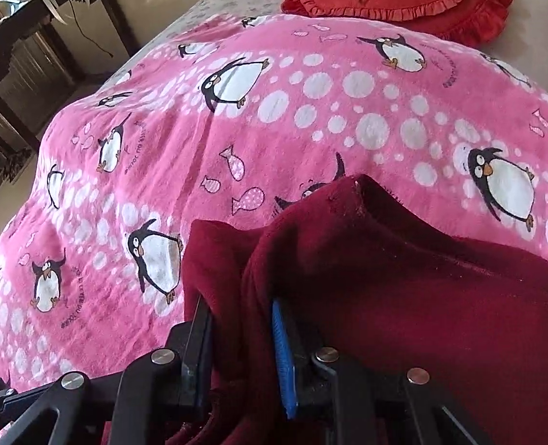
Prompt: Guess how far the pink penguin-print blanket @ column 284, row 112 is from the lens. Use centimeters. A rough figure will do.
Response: approximately 17 cm

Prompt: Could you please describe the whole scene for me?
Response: A piece of dark red cloth lies bunched up on pink fabric printed with penguins, fish and pale spots. Black gripper parts with metal screws are visible along the bottom, and a bright red ruffled item sits at the top edge.

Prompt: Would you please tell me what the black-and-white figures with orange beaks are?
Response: They are cartoon penguins.

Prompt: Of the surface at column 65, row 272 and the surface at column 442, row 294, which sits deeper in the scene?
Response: the surface at column 65, row 272

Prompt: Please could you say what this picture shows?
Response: It shows a close view of a rumpled dark red cloth on a pink penguin-print fabric, with black gripper parts in front of it.

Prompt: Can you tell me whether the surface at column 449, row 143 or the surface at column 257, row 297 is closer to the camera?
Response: the surface at column 257, row 297

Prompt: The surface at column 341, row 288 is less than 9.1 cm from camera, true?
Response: no

